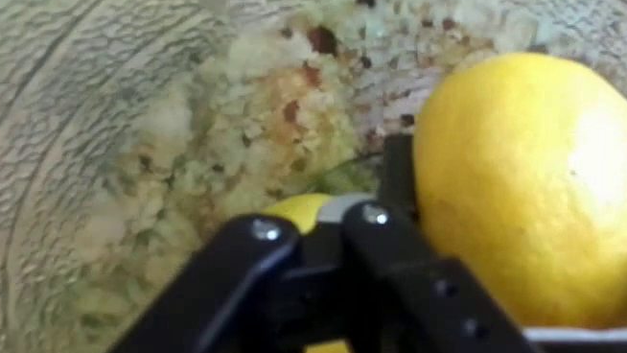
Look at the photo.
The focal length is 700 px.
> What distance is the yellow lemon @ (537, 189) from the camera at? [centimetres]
About 12.4cm.
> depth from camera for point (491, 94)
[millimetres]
Its depth is about 134mm.
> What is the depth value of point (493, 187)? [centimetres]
Its depth is about 12.6cm.
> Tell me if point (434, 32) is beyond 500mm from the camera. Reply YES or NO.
NO.
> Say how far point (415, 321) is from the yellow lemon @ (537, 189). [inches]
Best guess: 1.8in.
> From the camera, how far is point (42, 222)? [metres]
It's about 0.249m away.
